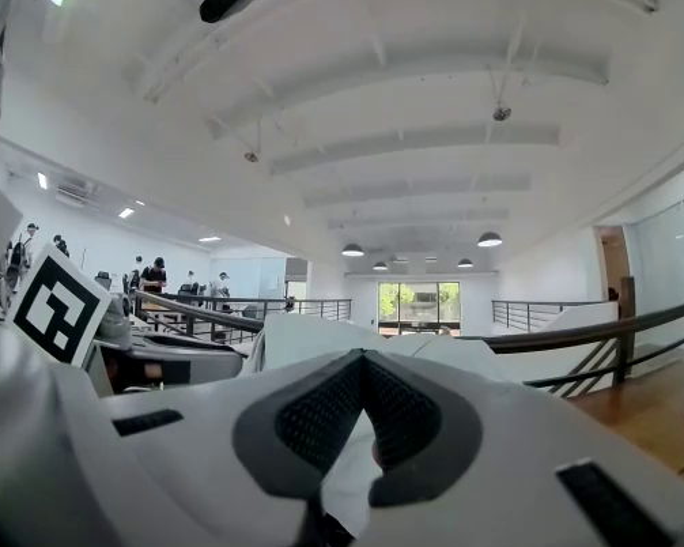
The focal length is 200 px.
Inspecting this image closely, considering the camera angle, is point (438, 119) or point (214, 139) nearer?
point (438, 119)

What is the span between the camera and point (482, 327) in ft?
22.629

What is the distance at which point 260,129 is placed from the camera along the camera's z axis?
2708 millimetres

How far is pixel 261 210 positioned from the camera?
174.82 inches

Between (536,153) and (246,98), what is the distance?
5123mm

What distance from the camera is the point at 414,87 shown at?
78.21 inches

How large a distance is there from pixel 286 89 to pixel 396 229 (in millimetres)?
5011

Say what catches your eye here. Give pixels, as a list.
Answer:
- garment [318,335]

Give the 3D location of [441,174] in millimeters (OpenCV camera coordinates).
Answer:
(2147, -2137, 3802)

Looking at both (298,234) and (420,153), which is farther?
(298,234)

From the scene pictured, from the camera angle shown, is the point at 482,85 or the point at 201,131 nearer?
the point at 482,85

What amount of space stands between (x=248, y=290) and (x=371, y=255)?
15.063 ft

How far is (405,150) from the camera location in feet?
10.401

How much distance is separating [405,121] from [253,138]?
2.665m

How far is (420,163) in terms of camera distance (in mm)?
3566

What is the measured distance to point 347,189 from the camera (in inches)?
186.15

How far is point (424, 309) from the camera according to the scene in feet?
25.348

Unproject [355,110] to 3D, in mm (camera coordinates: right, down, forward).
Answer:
(158, -2486, 2564)
